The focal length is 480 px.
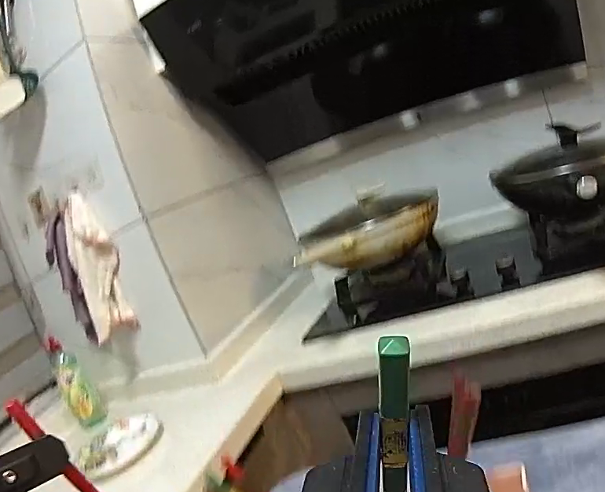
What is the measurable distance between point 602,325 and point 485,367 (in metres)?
0.208

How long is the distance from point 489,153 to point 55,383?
1.283 meters

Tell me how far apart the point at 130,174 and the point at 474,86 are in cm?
79.7

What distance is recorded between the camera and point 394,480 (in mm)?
108

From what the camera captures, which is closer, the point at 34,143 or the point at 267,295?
the point at 34,143

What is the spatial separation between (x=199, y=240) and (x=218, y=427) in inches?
17.01

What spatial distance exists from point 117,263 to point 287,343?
1.308 feet

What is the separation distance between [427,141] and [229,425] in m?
0.874

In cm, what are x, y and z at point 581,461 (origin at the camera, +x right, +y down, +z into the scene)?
(29.3, 22.9, 42.1)

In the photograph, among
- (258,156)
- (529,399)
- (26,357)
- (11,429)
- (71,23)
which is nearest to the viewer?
(529,399)

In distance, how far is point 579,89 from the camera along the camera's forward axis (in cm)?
105.3

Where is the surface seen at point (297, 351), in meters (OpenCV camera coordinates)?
(-0.012, 0.205, 0.938)

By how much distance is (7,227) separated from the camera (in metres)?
1.088

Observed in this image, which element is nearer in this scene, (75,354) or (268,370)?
(268,370)

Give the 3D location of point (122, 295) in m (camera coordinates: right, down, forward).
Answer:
(-0.383, 0.093, 0.979)

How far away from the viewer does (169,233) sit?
0.961 meters

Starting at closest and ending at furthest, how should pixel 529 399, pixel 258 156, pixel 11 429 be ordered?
pixel 529 399, pixel 11 429, pixel 258 156

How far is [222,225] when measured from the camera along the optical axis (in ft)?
3.730

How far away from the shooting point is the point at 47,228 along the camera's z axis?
38.09 inches

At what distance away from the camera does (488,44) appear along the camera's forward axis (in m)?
0.999

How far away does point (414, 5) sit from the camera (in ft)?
2.965

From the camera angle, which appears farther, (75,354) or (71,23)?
(75,354)

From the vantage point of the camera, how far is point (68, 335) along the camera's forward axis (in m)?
1.100
